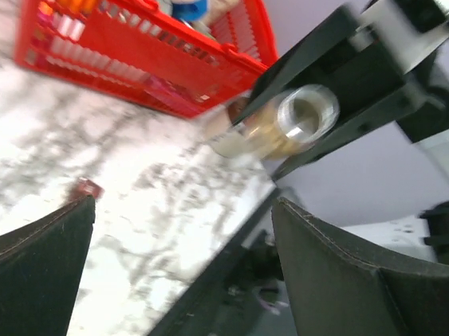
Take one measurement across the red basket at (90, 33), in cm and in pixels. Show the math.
Physical span ≈ 44.5 cm
Edges: (18, 35), (276, 52)
Span in pixels = √((276 − 18)² + (52 − 35)²) = 259 px
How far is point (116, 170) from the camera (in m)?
0.558
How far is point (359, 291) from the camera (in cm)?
7.1
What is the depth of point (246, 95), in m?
0.824
